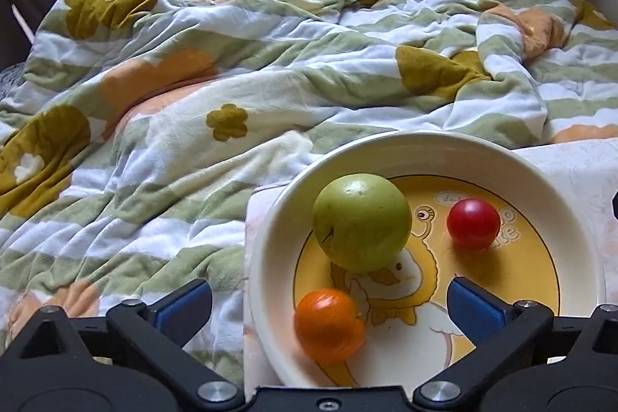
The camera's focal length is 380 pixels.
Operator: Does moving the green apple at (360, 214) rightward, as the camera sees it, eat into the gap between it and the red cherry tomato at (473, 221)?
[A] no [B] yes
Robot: B
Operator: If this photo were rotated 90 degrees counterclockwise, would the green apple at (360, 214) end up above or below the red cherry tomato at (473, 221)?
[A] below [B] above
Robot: A
